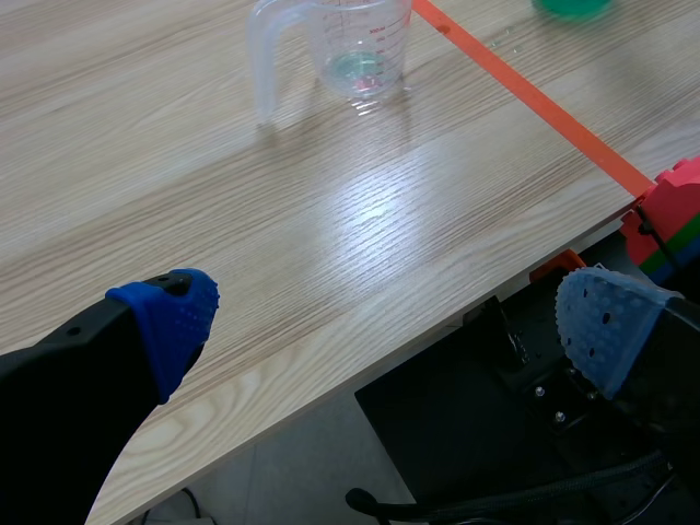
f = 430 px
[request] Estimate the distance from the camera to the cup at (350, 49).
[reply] That's 311 millimeters.
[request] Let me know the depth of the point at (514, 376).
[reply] Roughly 460 millimeters.
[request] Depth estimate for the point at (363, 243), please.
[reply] Approximately 295 millimeters.
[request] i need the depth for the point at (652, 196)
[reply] The camera is 280 millimeters from the point at (652, 196).
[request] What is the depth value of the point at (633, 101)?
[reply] It's about 338 millimeters away.
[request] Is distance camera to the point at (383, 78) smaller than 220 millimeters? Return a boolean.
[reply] false
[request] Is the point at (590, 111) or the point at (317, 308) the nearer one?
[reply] The point at (317, 308) is nearer the lens.
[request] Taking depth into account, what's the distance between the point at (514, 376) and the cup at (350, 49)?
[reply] Close to 359 millimeters.
